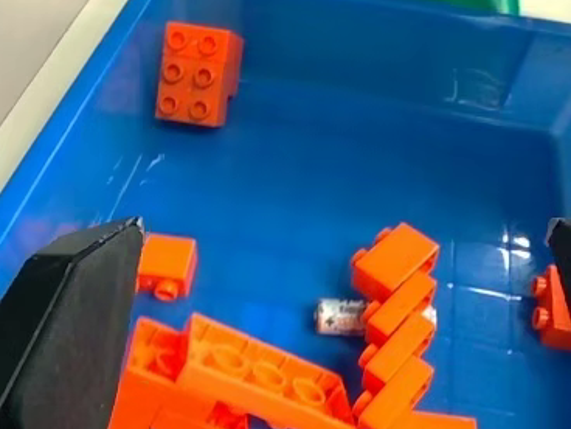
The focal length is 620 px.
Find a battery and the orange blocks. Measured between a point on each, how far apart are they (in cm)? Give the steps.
Battery: pixel (343, 314), depth ≈ 22.7 cm
Orange blocks: pixel (252, 376), depth ≈ 19.2 cm
Offset in the image plane ≈ 3.4 cm
Depth offset = 22.7 − 19.2 = 3.5 cm
Distance = √(offset in the image plane² + depth offset²) = √(3.4² + 3.5²) = 4.9 cm
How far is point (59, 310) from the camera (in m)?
0.070
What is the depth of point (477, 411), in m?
0.219
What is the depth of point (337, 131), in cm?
30.6
